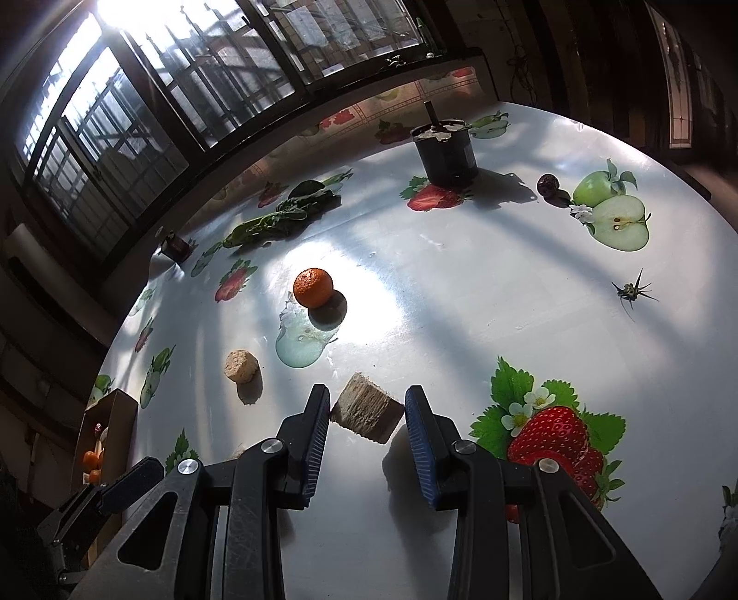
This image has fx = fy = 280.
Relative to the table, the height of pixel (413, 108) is 3.7 cm.
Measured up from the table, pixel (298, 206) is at 1.9 cm.
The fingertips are 2.8 cm off the table.
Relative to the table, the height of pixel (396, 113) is 3.6 cm.
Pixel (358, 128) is 3.6 cm above the table.
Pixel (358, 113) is 6.2 cm above the table.
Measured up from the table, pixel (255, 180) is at 3.6 cm.
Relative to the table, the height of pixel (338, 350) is 0.0 cm.
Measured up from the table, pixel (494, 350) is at 0.0 cm.
